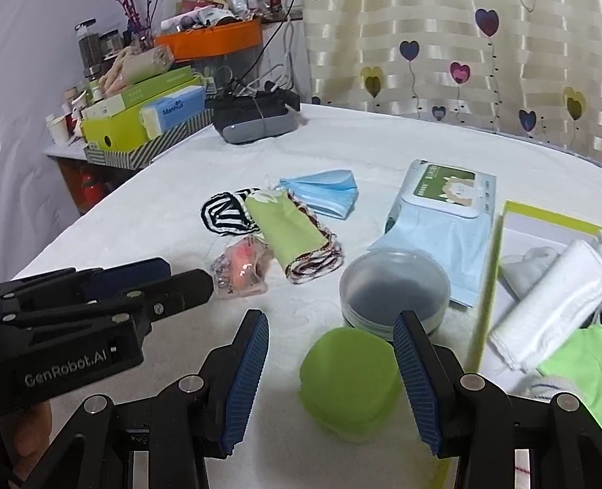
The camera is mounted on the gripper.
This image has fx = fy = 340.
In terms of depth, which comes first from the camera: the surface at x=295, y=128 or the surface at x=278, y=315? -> surface at x=278, y=315
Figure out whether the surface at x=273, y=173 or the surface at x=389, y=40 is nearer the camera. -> surface at x=273, y=173
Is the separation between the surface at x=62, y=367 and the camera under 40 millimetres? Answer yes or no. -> no
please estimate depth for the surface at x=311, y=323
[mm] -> 257
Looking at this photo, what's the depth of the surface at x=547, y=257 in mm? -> 198
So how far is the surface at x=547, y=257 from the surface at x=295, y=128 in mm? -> 468
